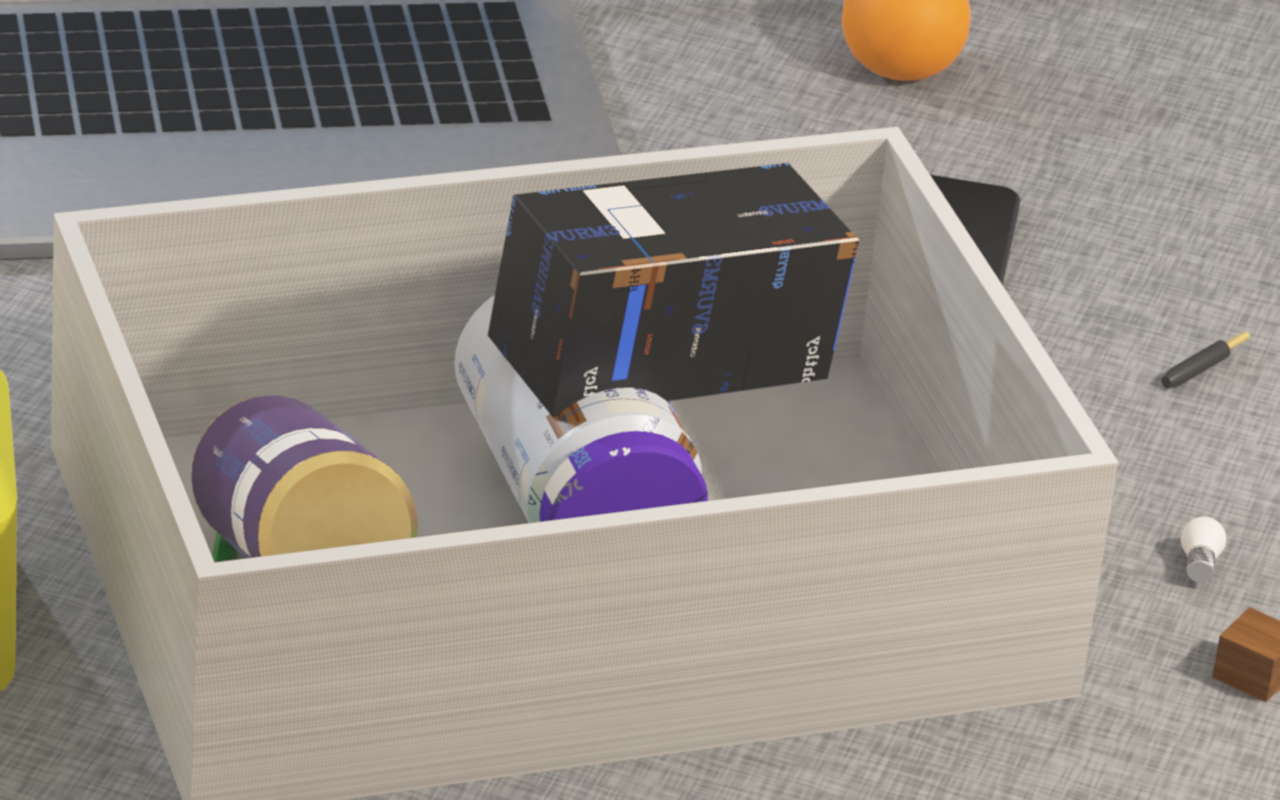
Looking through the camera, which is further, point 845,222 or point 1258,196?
point 1258,196

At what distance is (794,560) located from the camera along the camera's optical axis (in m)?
2.002

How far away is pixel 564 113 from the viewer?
2.419 m

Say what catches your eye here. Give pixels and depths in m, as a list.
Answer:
- box (672, 285): 2.071 m
- plug (1201, 361): 2.293 m

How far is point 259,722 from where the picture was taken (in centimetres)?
196.5

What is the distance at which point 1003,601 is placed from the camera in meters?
2.049

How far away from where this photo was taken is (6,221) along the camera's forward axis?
2.304 meters

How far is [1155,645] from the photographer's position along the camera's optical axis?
2.126m

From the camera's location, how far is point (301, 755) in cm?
198.1

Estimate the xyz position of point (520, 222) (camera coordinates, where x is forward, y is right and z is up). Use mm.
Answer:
(2086, -50, 74)

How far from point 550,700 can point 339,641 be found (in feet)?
0.326

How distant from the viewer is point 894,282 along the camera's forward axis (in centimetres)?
222.9

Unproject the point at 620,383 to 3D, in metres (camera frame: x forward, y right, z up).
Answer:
(2.089, -0.008, 0.007)

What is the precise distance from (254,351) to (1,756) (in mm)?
253

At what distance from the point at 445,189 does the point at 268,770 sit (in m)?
0.303

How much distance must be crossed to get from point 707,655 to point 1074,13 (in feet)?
2.136

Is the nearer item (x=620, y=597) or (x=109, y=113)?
(x=620, y=597)

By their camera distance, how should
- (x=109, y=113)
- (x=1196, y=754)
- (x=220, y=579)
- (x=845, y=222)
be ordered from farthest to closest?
(x=109, y=113) > (x=845, y=222) > (x=1196, y=754) > (x=220, y=579)
